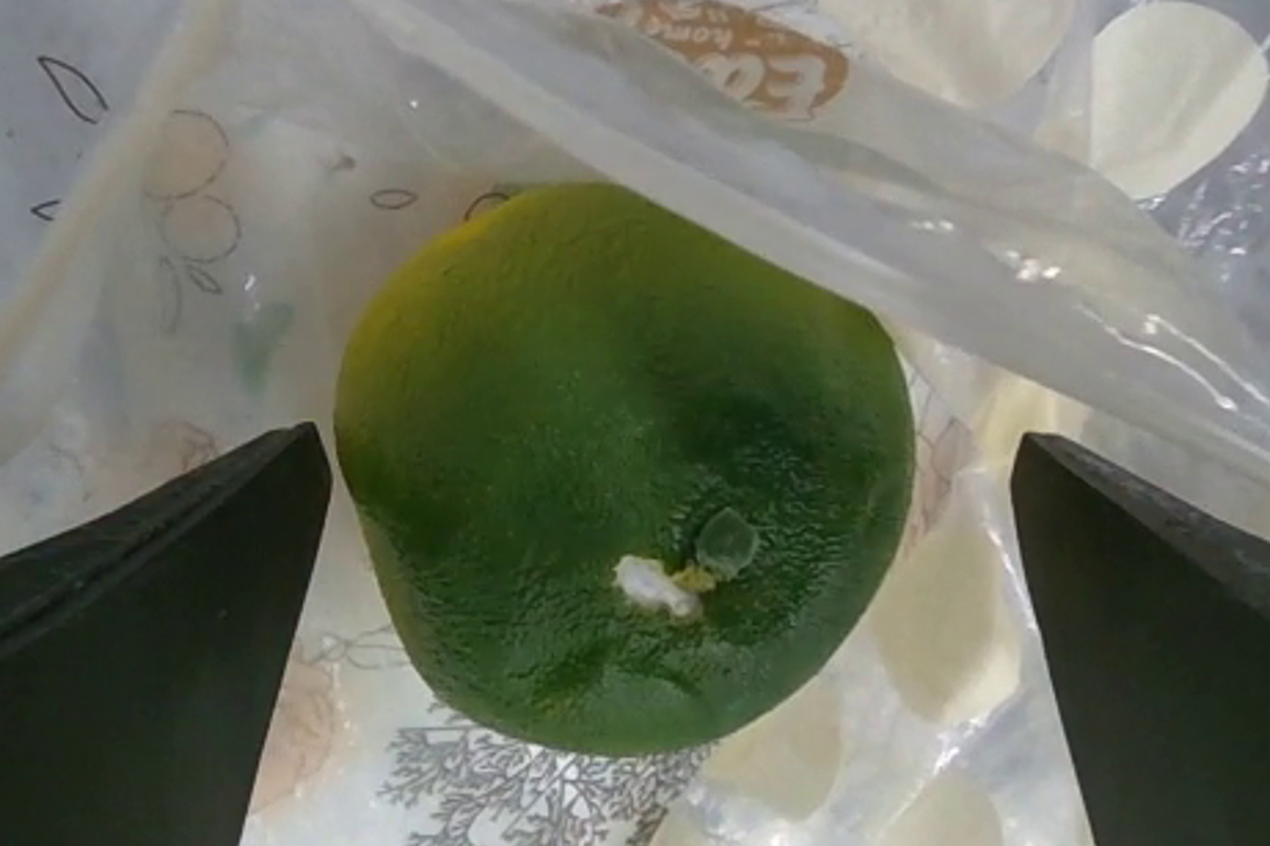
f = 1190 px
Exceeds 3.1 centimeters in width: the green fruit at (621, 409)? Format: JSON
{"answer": true}
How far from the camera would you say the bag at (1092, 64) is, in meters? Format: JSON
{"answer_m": 0.158}
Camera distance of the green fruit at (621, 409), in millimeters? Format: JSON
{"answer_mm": 131}
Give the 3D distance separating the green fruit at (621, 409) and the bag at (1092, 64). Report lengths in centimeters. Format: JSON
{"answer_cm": 8.0}
